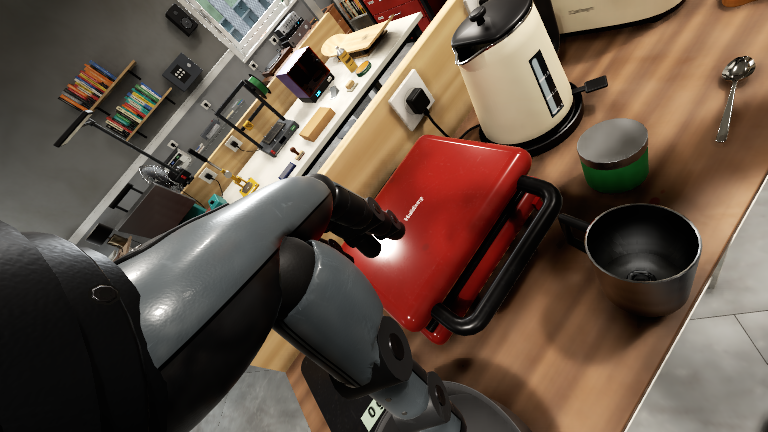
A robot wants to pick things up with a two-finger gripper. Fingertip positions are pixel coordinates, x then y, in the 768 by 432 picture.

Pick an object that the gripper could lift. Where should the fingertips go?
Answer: [[713, 107], [747, 104]]

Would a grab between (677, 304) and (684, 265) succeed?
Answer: No

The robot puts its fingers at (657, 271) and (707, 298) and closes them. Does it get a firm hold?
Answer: Yes

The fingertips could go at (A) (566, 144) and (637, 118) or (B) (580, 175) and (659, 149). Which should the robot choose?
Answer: B

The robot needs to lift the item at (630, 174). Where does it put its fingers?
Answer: [[573, 162], [658, 146]]

